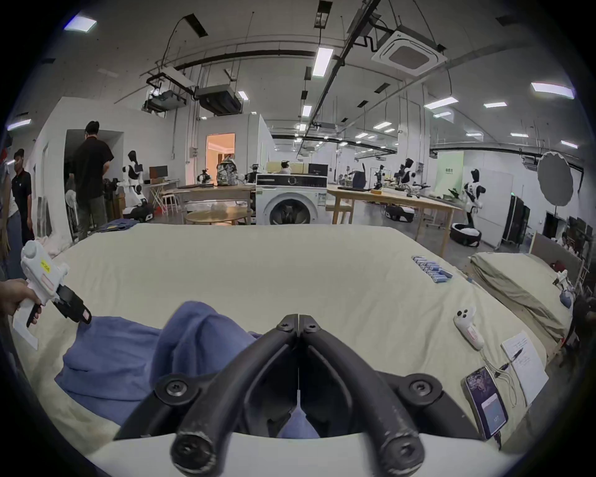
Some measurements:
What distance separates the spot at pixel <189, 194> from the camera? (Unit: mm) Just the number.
1428
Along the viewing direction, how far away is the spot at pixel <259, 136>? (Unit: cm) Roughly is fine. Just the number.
572
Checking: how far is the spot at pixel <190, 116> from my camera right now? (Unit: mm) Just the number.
4377
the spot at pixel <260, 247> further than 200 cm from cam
No
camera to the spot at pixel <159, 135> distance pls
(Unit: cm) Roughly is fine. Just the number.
391
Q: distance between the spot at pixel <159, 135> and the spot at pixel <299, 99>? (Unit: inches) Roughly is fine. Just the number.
256
